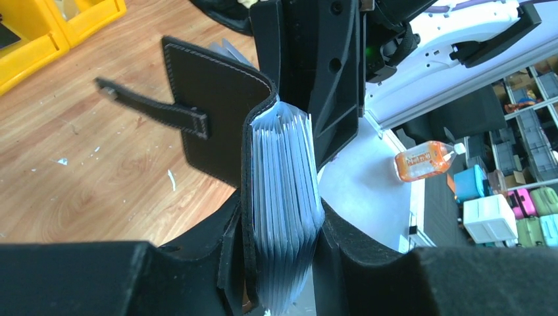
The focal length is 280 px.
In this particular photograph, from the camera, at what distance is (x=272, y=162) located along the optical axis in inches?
4.17

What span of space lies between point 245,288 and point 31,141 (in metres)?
0.372

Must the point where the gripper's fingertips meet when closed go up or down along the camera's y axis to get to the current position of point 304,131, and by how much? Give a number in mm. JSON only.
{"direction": "up", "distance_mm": 30}

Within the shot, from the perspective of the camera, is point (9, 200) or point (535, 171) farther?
point (535, 171)

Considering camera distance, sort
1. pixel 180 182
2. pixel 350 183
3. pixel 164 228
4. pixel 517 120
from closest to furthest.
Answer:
pixel 164 228, pixel 180 182, pixel 350 183, pixel 517 120

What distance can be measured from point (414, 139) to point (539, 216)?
2728mm

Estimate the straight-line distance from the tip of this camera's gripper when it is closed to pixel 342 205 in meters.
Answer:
0.572

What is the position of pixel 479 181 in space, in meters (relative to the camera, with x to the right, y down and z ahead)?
(2.832, 0.295, 4.076)

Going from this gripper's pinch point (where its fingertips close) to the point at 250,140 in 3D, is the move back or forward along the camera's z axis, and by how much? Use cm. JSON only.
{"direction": "back", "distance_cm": 4.0}

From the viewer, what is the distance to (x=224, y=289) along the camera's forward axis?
81mm

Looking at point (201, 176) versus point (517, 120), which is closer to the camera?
point (201, 176)

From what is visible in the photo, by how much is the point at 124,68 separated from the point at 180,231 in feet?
0.884

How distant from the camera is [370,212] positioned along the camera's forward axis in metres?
0.765

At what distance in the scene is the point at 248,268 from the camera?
0.100m

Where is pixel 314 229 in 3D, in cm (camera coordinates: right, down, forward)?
(1.1, 2.4, 10.0)

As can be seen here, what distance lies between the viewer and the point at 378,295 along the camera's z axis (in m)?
0.050

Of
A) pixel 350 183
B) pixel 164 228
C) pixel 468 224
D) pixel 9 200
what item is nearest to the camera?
pixel 9 200

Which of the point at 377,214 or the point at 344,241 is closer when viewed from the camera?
the point at 344,241

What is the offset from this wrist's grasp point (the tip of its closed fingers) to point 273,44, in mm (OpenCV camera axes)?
(-6, -96, 39)

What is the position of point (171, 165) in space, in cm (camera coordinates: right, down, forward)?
(-17.5, 0.7, 44.0)

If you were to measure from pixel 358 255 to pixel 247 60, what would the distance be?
63.3cm

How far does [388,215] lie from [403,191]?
156mm

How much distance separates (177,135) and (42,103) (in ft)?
0.568

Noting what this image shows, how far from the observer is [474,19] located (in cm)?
34.4

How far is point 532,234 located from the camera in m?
3.545

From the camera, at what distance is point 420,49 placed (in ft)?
1.085

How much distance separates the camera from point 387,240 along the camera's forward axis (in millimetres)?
776
